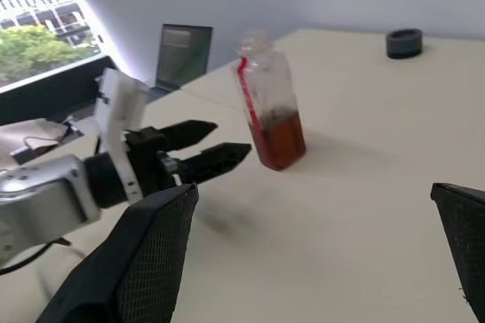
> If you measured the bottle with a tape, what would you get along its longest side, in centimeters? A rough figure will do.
15 cm
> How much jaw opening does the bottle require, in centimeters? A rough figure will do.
6 cm
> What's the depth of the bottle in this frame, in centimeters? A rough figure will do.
37 cm
